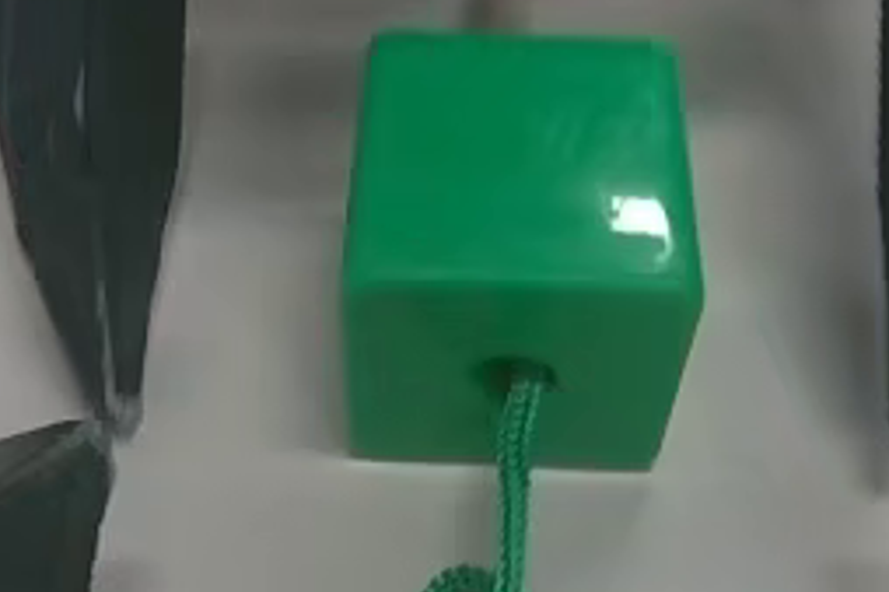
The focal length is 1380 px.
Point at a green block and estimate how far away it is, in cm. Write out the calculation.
Location: (523, 229)
Endpoints: (348, 242), (698, 255)
Size in pixels = sqrt((698 - 348)**2 + (255 - 242)**2) = 350 px
True size ~ 2.8 cm
Distance from the camera = focal length * true size / size in pixels = 1380 * 2.8 / 350 = 11.0 cm
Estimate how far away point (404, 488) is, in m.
0.127
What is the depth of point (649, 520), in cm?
12.5
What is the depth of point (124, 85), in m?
0.131
